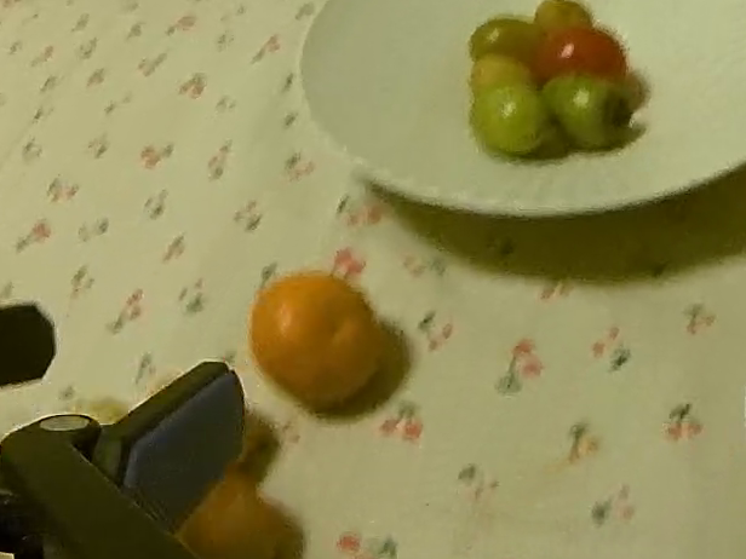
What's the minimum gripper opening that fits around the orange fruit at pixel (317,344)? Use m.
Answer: Around 0.043 m, I'd say.
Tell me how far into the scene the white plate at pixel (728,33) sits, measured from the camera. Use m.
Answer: I'd estimate 0.368 m.
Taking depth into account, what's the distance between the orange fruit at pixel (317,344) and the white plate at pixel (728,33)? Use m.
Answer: Around 0.212 m.
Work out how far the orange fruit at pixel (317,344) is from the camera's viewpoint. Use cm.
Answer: That's 26.4 cm.
